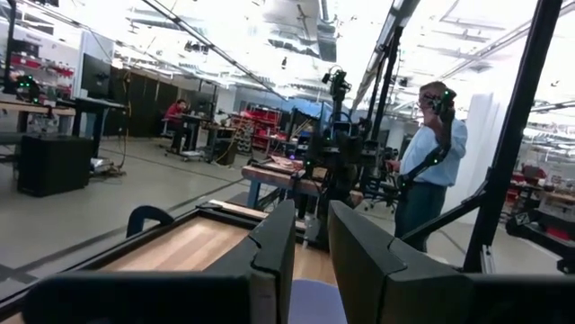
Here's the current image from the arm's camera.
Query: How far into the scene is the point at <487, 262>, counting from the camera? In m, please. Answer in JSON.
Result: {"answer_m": 0.678}
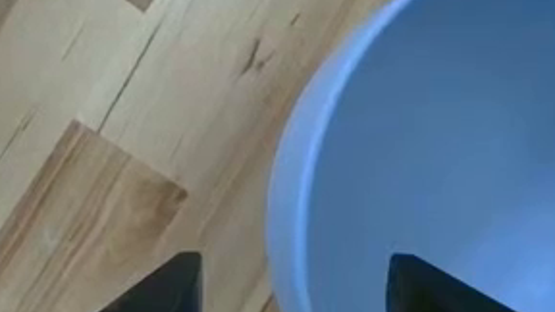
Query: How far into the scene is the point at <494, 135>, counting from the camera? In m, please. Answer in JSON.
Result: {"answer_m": 0.226}
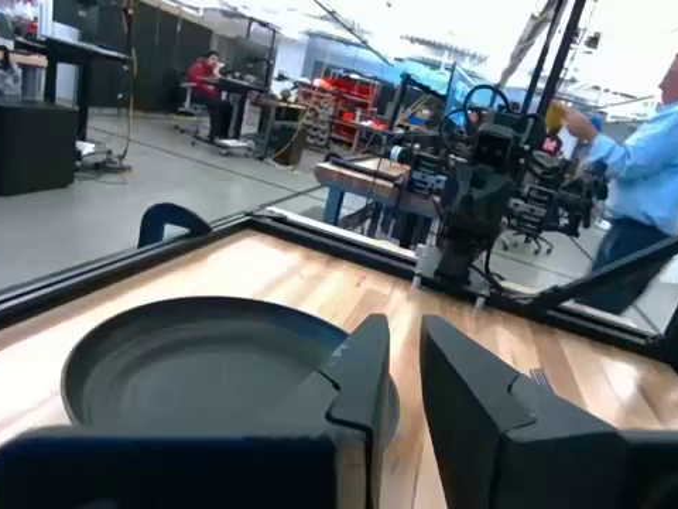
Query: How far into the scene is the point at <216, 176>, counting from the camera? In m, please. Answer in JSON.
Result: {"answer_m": 4.862}
